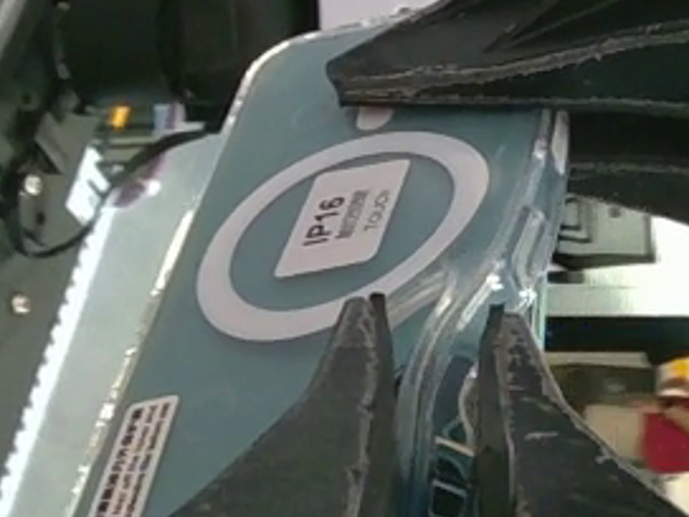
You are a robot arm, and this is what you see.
- How far into the scene is the point at (163, 508), counting from the camera in cm? Reply in plain English.
- That's 16.1 centimeters.
- Estimate the camera's range to the point at (401, 122). [cm] Reply in plain English.
- The depth is 21.2 centimeters.
- What's the camera-distance offset of the point at (626, 274) beyond the point at (84, 153) in cm? Reply in plain English.
- 382.2 centimeters farther.
- What's the length of the vector from the point at (125, 492) to the point at (401, 122) in cm? Reply in plain English.
- 8.7 centimeters
- Please compare the point at (125, 492) and the point at (510, 401) and say which is nearer to the camera. Reply in plain English.
- Looks like the point at (510, 401).
- please estimate depth for the point at (234, 77)
[cm] Reply in plain English.
- Depth: 48.9 centimeters.
- How far is the point at (84, 153) from the point at (163, 508) in cm? Reply in plain English.
- Straight line: 43.1 centimeters.
